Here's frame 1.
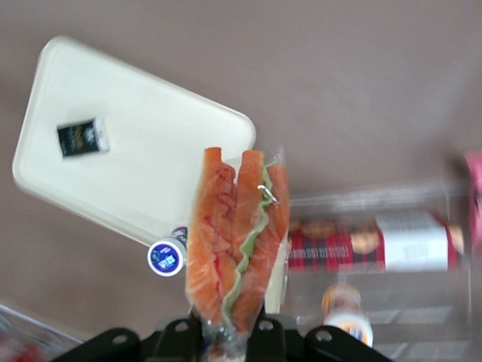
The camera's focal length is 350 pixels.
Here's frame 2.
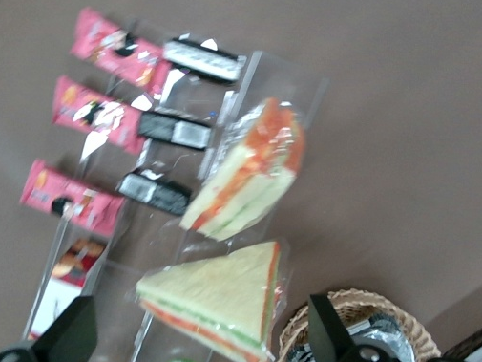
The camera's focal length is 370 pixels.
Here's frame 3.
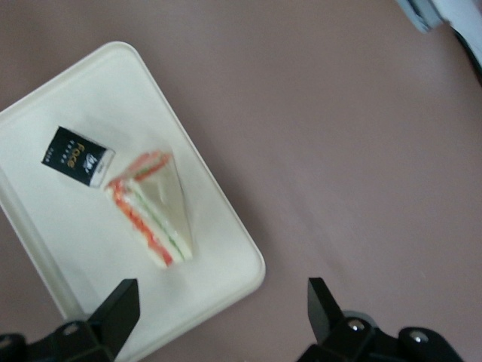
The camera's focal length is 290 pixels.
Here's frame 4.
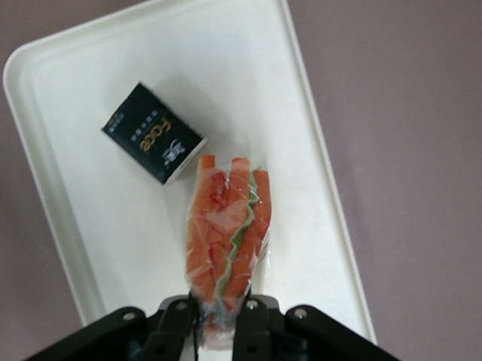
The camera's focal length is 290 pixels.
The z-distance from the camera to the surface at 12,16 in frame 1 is 0.589 metres.
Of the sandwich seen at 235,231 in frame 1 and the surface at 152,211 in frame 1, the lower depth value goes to the sandwich seen at 235,231 in frame 1.
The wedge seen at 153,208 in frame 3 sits 0.310 metres from the camera.
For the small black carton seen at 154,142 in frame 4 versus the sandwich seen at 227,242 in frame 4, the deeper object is the small black carton.
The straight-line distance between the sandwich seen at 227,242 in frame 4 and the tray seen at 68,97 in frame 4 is 0.240 metres.
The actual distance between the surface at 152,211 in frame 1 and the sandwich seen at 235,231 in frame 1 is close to 0.482 metres.
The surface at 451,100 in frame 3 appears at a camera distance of 0.378 metres.
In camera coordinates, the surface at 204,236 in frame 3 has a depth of 0.384 metres.
